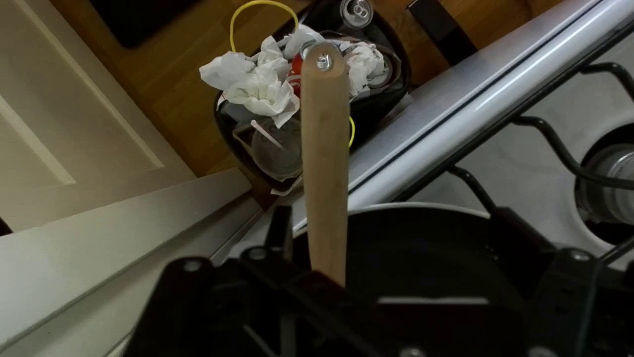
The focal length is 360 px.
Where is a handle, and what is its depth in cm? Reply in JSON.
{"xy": [324, 71], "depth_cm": 16.2}
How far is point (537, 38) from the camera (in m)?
0.300
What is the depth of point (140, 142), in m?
1.032
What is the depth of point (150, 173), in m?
0.971
